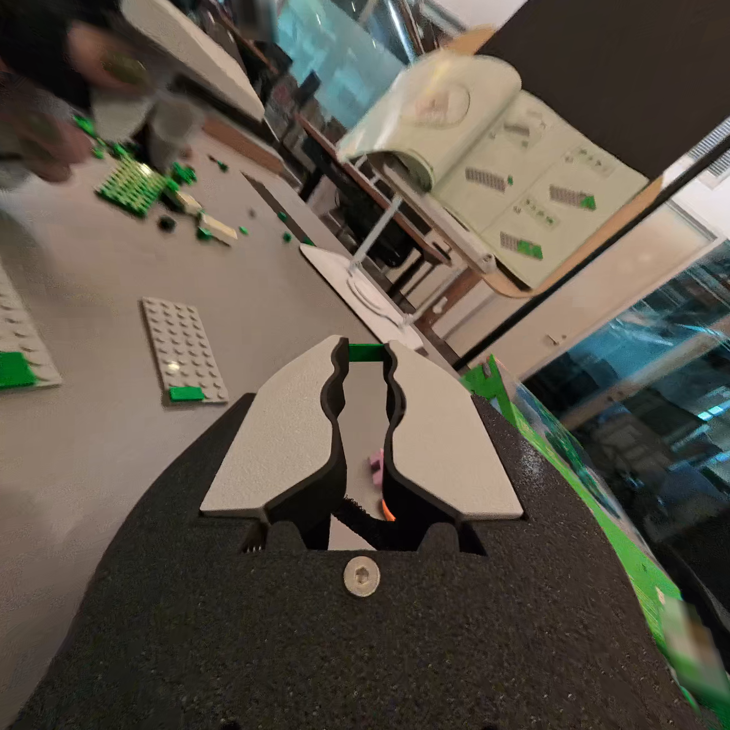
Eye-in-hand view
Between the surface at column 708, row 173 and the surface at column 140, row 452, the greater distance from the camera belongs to the surface at column 708, row 173.
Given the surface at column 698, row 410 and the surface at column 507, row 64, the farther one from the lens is the surface at column 698, row 410.
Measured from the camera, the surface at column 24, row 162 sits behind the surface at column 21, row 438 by 5cm.
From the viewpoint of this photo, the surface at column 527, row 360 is 354cm away.
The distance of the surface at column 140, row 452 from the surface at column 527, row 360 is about 394cm.
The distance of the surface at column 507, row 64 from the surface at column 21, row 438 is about 56cm.
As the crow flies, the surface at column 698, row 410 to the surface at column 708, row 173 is 262cm.
